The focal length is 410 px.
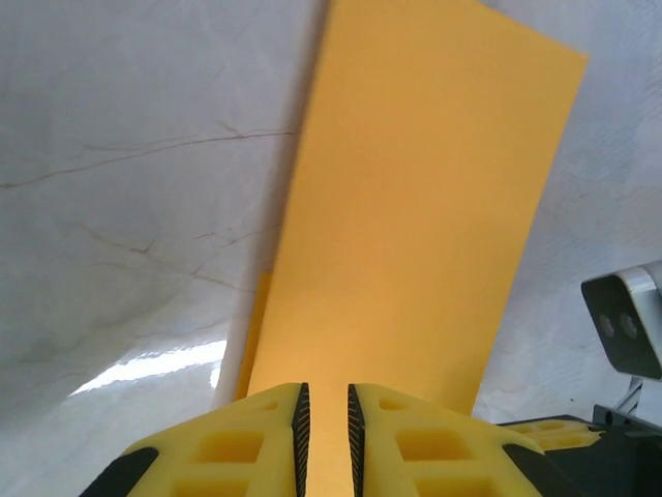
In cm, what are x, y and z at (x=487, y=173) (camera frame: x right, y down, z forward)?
(5.8, -2.7, 14.5)

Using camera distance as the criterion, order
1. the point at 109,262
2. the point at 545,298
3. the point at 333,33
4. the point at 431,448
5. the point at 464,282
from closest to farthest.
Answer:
the point at 431,448 < the point at 109,262 < the point at 333,33 < the point at 464,282 < the point at 545,298

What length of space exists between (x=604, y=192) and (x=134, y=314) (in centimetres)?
34.2

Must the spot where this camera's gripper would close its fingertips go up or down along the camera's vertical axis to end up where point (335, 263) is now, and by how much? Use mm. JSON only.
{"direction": "up", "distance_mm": 31}

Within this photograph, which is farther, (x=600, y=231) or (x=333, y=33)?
(x=600, y=231)

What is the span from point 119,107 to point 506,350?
0.808ft

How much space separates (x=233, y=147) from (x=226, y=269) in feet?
0.113

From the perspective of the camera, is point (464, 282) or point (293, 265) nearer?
point (293, 265)

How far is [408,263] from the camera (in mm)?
140

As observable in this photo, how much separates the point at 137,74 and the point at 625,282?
0.573 ft

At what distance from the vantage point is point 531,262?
0.250 m

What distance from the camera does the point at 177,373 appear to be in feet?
0.372

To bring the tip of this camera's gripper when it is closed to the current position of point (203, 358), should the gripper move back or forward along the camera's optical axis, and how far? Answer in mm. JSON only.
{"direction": "forward", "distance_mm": 25}

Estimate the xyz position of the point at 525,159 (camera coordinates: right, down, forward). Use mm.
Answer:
(74, -33, 149)

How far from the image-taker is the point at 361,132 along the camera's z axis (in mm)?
129

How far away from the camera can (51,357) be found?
0.304 ft

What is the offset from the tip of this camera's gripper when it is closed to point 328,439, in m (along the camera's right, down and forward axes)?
(0.000, 0.030, 0.047)

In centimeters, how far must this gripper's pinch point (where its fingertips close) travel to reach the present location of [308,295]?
4.2

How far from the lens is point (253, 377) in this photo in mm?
127

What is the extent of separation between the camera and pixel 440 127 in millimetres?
137

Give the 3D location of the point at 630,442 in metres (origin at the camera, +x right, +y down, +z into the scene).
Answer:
(0.102, 0.065, 0.135)

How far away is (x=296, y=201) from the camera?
0.125 metres

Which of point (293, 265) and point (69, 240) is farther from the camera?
point (293, 265)

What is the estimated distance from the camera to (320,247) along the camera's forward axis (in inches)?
5.04

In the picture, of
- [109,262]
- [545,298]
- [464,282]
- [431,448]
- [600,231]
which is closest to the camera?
[431,448]

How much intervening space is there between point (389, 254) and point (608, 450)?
9.6 centimetres

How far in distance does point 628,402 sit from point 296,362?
606 mm
